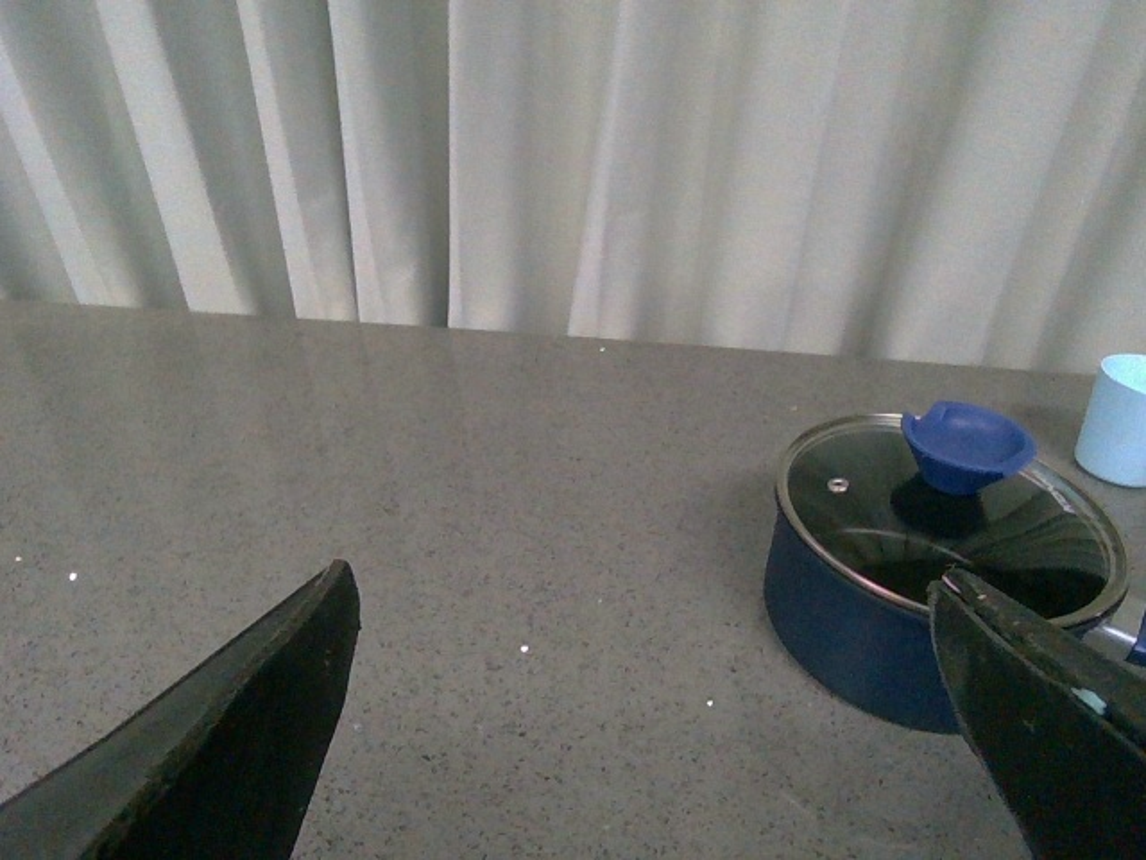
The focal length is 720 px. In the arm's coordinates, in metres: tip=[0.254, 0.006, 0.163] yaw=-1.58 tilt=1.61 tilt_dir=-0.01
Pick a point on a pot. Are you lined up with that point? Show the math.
Pot: at (860, 627)
Spot straight below the gripper: below the picture
Error right in the picture: about 0.135 m
Error up in the picture: about 0.181 m
Picture right, in the arm's axes = (cos(yaw), sin(yaw)) = (cos(-1.58), sin(-1.58)) = (-0.009, -1.000)
Picture up, in the arm's axes = (-sin(yaw), cos(yaw)) = (1.000, -0.009)
Move = error right * picture right + error up * picture up = 0.135 * (-0.009, -1.000) + 0.181 * (1.000, -0.009) = (0.180, -0.137) m
New position = tip + move = (0.254, 0.006) + (0.180, -0.137) = (0.434, -0.131) m
Length of the move = sqrt(0.180^2 + (-0.137)^2) = 0.226 m
Lined up (within 0.02 m)? 0.226 >= 0.02, so no
